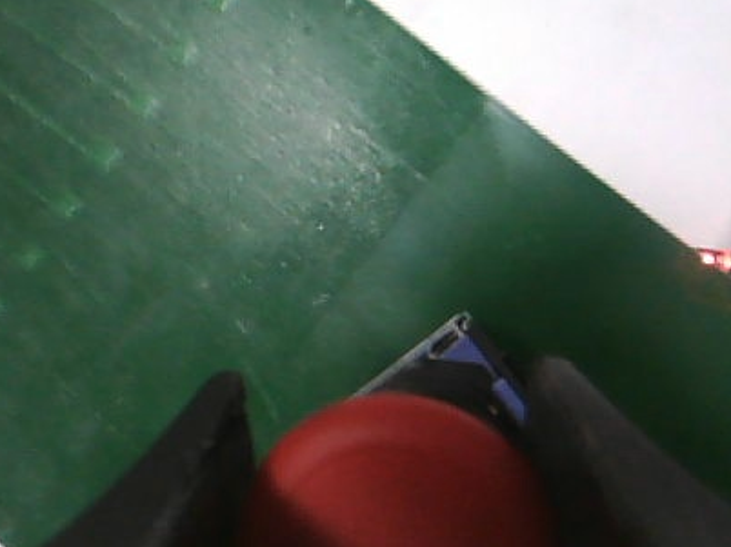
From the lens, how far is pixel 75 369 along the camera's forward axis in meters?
0.207

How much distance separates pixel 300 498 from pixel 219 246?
11.0 cm

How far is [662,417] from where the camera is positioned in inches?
7.24

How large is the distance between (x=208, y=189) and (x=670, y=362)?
105 millimetres

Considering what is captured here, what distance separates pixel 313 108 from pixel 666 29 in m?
0.115

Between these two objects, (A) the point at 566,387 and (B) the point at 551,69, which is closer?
(A) the point at 566,387

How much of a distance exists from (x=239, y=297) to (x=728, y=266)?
135mm

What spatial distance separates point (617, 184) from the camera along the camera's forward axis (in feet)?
0.820

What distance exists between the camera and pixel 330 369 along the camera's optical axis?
0.196 meters

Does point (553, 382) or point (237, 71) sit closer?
point (553, 382)

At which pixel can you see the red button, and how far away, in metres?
(402, 517), 0.095 metres

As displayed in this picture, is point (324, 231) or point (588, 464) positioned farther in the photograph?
point (324, 231)

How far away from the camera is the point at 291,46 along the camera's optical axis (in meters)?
0.194

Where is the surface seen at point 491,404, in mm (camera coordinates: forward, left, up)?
(126, -18, -18)

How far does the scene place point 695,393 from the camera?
0.183 meters

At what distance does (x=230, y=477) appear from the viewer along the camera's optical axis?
0.322 ft

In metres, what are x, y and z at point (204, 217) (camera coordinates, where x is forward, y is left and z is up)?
(0.200, 0.036, 0.013)

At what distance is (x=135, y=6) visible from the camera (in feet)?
0.659
